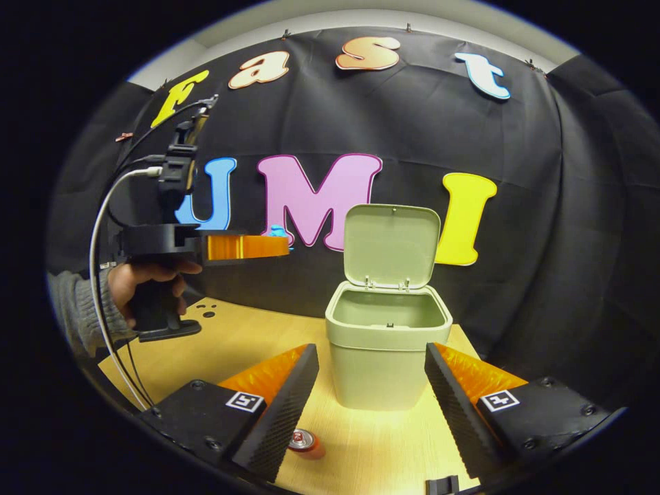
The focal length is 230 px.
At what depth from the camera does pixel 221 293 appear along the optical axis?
821 millimetres

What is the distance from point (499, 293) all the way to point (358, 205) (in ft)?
1.921

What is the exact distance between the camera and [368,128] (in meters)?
0.503

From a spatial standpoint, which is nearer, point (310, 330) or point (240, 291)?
point (310, 330)

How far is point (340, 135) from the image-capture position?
52.1 centimetres

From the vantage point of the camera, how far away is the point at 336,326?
290mm

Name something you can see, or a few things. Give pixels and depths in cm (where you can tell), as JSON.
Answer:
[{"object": "bin", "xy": [384, 343], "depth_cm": 27.1}, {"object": "raised lid", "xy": [391, 244], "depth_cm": 43.2}, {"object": "grey sleeve", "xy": [78, 313]}, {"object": "bench", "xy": [254, 337], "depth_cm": 63.7}]

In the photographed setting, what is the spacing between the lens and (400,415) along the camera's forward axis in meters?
0.318

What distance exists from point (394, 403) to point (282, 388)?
0.371 metres

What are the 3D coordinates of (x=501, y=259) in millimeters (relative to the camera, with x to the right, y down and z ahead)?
(520, 38, 526)

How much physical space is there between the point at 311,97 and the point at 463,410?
0.737m

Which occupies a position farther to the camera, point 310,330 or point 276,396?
point 310,330

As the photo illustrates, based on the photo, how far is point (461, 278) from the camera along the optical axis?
0.576 meters

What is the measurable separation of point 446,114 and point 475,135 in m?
0.105

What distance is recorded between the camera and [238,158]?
58.2 cm

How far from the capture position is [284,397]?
0.079 meters

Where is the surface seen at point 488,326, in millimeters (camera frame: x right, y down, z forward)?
(563, 328, 600)

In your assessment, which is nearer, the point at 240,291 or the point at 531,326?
the point at 531,326
